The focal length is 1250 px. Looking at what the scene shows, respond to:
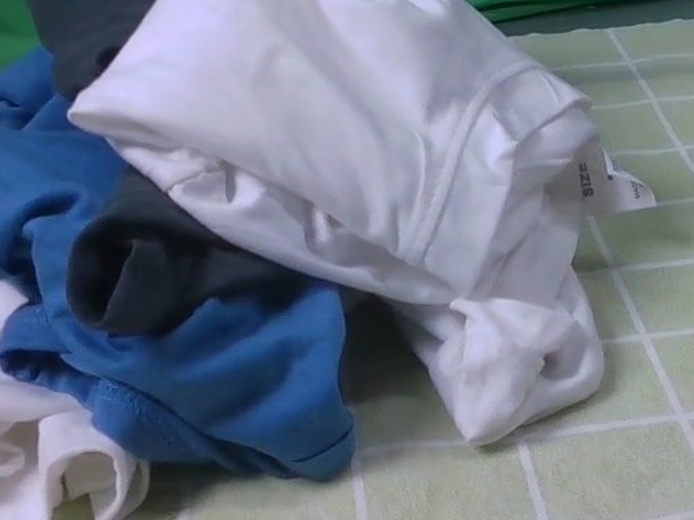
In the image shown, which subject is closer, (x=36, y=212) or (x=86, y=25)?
(x=36, y=212)

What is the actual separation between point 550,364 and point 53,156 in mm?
153

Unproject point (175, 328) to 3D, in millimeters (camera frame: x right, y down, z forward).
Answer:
(-44, 18, 329)

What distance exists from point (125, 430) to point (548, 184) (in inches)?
6.26

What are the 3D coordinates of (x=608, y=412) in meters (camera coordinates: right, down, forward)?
(0.076, 0.045, 0.361)

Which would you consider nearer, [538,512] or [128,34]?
[538,512]

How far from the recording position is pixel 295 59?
0.36m

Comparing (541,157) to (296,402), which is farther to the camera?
(541,157)

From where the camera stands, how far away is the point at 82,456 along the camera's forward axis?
328 millimetres

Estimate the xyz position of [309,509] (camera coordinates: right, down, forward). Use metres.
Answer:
(-0.010, 0.067, 0.338)

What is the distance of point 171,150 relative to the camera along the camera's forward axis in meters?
0.35

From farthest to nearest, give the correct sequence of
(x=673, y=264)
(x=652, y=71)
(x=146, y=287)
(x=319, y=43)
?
(x=652, y=71)
(x=673, y=264)
(x=319, y=43)
(x=146, y=287)

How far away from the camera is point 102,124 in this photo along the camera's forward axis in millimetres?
344

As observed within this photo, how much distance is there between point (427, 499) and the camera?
0.34 metres

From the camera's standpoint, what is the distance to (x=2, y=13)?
637 millimetres

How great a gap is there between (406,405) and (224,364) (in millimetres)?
65

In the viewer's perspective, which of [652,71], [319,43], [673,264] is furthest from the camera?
[652,71]

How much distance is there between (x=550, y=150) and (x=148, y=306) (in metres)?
0.15

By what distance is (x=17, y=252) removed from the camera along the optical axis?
346 millimetres

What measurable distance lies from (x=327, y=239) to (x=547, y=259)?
7.9 cm

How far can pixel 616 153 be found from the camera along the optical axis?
1.603 feet

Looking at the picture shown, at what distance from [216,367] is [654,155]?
23.1 cm

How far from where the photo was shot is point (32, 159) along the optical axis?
361 mm
